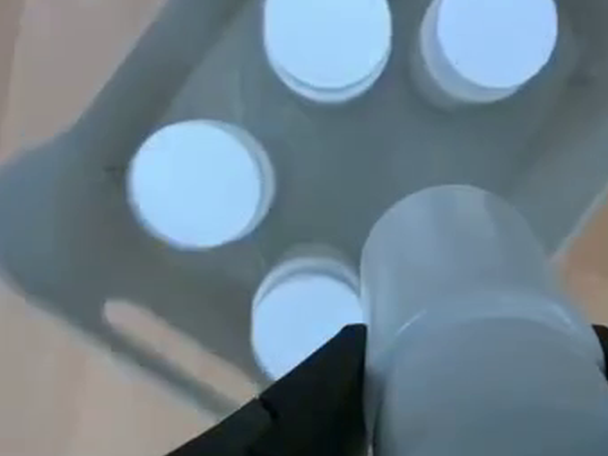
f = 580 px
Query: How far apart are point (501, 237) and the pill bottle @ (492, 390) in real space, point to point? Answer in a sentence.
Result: distance from point (501, 237) to the pill bottle @ (492, 390) is roughly 41 millimeters
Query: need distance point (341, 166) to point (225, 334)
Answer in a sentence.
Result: In the real scene, point (341, 166) and point (225, 334) are separated by 87 millimeters, point to point.
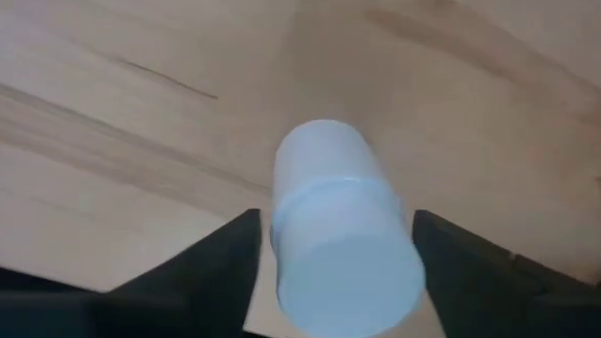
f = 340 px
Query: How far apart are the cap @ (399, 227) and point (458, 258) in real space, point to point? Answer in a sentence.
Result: distance from the cap @ (399, 227) to point (458, 258) is roughly 16 millimeters
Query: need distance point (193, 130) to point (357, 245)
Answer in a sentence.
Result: In the real scene, point (193, 130) and point (357, 245) are separated by 96 millimeters, point to point.
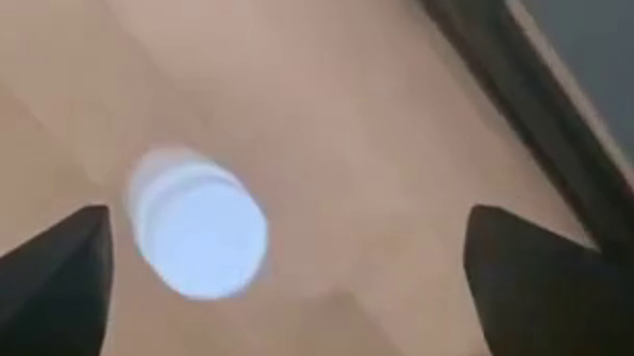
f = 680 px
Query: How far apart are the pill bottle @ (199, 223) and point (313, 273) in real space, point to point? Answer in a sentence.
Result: distance from the pill bottle @ (199, 223) to point (313, 273) is roughly 98 millimeters
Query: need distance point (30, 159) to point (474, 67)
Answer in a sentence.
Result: In the real scene, point (30, 159) and point (474, 67) are separated by 192 millimeters, point to point.
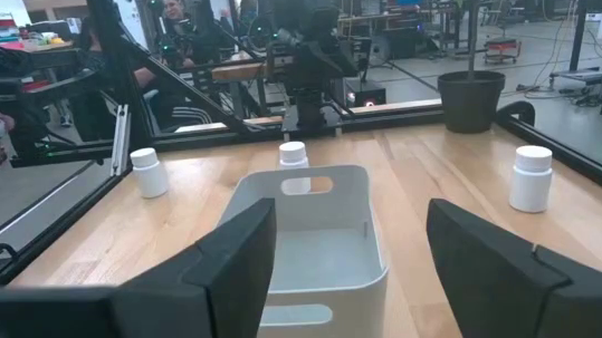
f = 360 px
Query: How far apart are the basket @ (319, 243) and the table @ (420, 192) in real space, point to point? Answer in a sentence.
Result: distance from the basket @ (319, 243) to the table @ (420, 192) is roughly 170 millimeters
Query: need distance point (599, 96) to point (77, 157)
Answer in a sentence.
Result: In the real scene, point (599, 96) and point (77, 157) are separated by 4344 millimeters, point to point.
